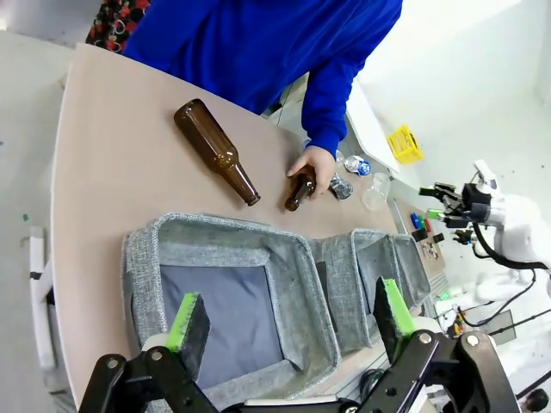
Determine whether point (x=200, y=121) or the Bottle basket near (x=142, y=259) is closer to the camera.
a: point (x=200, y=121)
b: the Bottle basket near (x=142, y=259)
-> b
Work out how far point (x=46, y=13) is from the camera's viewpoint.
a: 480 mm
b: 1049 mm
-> b
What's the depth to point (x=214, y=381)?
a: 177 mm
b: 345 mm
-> b
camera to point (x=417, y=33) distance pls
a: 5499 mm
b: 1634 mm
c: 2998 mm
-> b
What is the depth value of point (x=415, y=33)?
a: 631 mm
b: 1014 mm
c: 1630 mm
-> c
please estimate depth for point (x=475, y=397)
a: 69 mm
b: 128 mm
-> a
